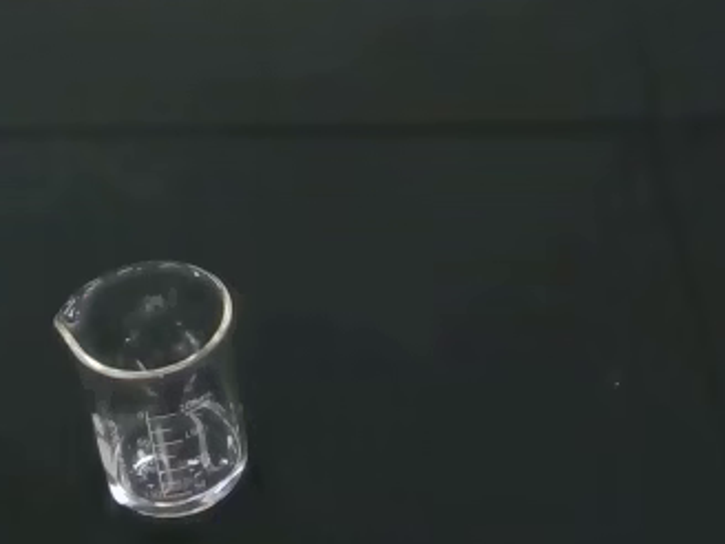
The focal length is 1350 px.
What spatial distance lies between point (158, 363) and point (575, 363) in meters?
0.205

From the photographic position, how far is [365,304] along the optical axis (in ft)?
2.300

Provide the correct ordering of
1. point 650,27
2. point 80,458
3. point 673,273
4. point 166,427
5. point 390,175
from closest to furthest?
point 166,427 < point 80,458 < point 673,273 < point 390,175 < point 650,27

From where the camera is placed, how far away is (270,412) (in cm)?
65.1

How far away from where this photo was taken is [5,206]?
0.765 metres

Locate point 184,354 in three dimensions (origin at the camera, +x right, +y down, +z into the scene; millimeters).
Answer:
(-78, 36, 604)

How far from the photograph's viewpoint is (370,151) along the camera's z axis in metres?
0.792

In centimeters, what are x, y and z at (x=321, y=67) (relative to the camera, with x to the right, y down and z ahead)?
(-2.6, -13.0, 85.4)

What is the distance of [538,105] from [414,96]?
0.077 m

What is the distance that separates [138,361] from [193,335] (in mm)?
29

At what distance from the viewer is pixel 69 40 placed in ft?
2.888

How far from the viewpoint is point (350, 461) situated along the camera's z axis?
0.628m

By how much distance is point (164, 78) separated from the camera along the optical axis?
0.850m

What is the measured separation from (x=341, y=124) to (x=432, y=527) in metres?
0.294

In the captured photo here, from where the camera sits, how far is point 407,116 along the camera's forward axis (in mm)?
816

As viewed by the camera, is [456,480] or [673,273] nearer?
[456,480]

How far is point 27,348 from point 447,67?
12.66 inches

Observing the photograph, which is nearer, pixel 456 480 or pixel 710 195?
pixel 456 480

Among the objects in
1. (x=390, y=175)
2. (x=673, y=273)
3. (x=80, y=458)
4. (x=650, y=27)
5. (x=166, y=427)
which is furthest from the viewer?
(x=650, y=27)

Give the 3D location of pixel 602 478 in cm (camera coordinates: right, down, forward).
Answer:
(10.9, 9.4, 61.7)

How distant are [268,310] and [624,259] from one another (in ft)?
0.630

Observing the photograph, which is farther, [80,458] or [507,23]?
[507,23]

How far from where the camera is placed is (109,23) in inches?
35.30
